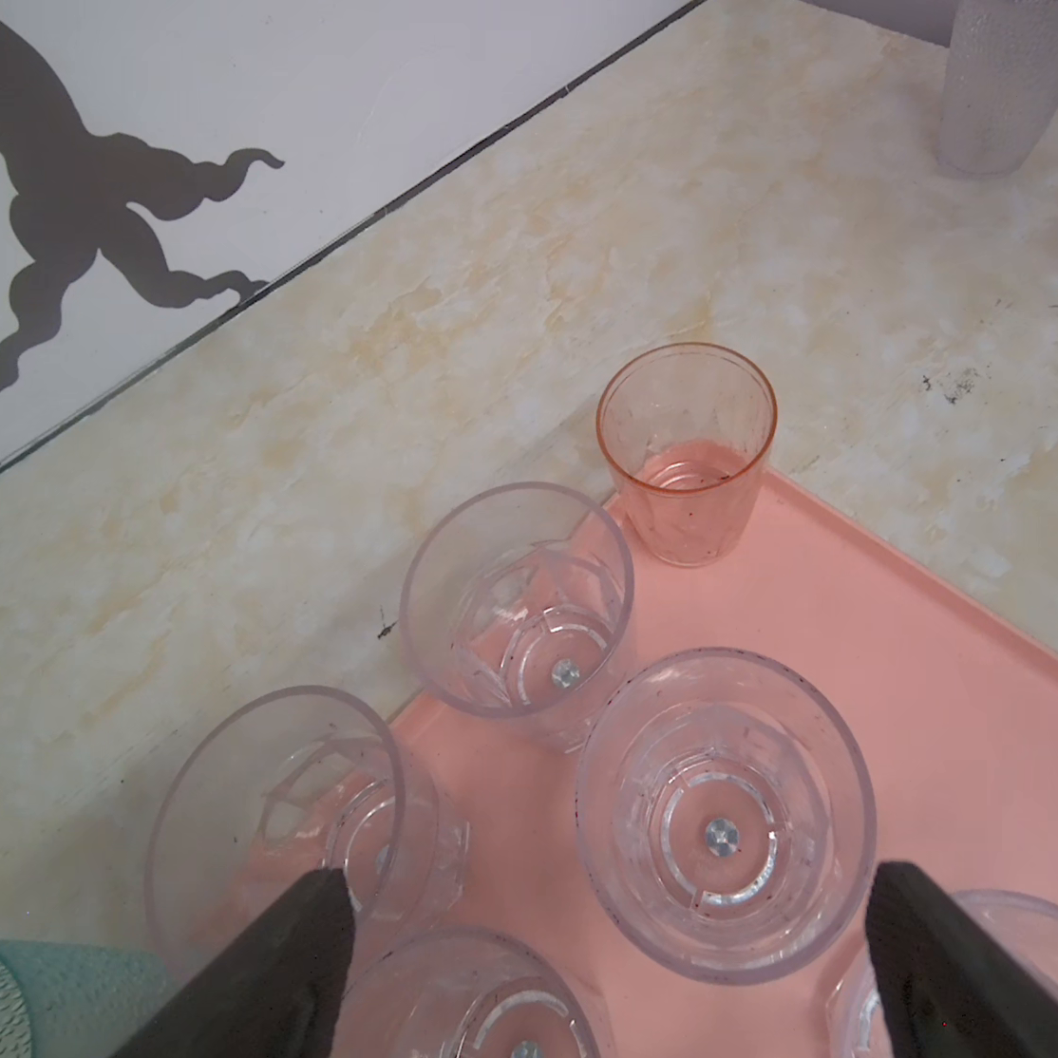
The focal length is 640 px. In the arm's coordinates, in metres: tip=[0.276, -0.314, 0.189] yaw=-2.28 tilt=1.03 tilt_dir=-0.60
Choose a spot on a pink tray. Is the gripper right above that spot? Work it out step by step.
Pink tray: pixel (1044, 793)
Where the gripper would land: (652, 934)
Error right in the picture ≈ 0.145 m
Error up in the picture ≈ 0.046 m
Picture right, in the arm's axes = (cos(yaw), sin(yaw)) = (cos(-2.28), sin(-2.28)) = (-0.651, -0.759)
Picture up, in the arm's axes = (-sin(yaw), cos(yaw)) = (0.759, -0.651)
Move = error right · picture right + error up · picture up = 0.145 · (-0.651, -0.759) + 0.046 · (0.759, -0.651) = (-0.059, -0.140) m
New position = tip + move = (0.276, -0.314) + (-0.059, -0.140) = (0.217, -0.454) m
Distance to move = √((-0.059)² + (-0.140)²) = 0.152 m
Lined up (within 0.02 m)? 0.152 ≥ 0.02, so no
